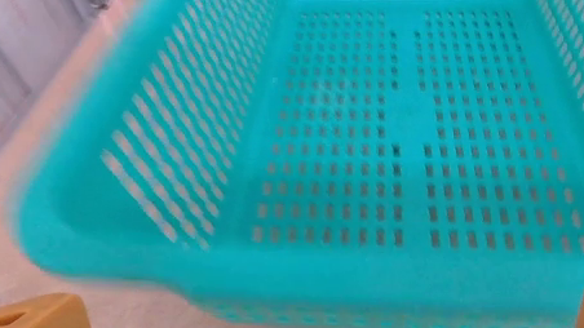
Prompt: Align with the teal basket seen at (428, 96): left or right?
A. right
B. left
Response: A

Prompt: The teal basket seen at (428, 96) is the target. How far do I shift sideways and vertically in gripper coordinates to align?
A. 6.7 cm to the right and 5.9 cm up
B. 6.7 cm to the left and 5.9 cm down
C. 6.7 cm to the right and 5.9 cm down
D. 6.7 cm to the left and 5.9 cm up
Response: C

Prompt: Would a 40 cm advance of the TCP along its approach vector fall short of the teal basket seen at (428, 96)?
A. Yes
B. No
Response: B

